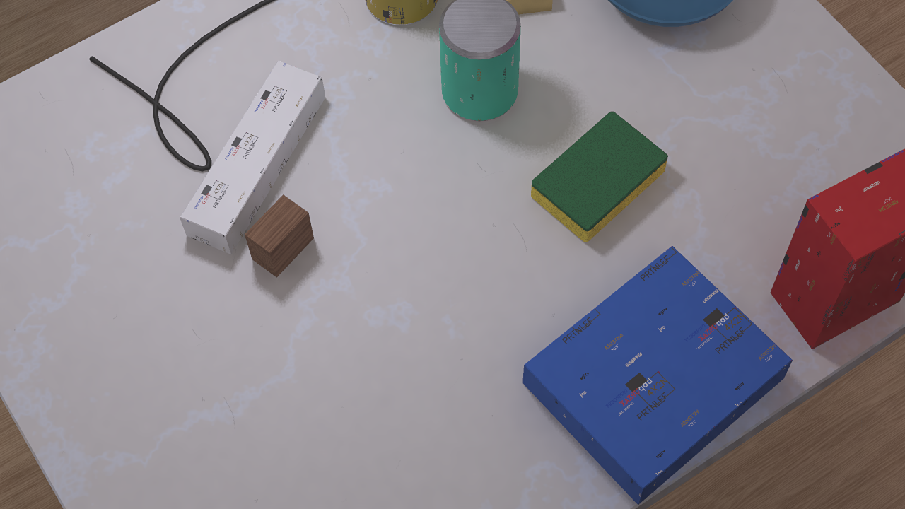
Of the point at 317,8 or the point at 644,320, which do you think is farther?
the point at 317,8

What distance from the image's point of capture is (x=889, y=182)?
3.837ft

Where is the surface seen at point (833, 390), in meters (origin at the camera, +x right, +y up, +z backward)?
(0.566, -0.202, -2.182)

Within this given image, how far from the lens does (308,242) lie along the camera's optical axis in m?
1.344

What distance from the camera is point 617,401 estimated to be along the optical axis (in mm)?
1224

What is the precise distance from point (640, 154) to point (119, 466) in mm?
542

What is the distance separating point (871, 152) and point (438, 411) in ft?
1.581

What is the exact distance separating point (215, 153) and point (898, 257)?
62.8 cm

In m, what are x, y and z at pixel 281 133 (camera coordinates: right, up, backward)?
(-0.159, 0.112, -1.359)

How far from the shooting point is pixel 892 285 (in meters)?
1.251

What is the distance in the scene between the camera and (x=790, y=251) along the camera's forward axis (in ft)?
4.056

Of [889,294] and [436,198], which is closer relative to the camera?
[889,294]

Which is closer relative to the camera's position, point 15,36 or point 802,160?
point 802,160

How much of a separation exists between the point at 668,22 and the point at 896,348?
3.274 ft

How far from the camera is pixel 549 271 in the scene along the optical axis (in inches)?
52.32

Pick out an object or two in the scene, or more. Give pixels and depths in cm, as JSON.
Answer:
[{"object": "sponge", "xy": [599, 176], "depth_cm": 134.2}]

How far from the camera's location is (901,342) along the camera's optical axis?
2216mm

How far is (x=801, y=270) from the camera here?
1234 millimetres
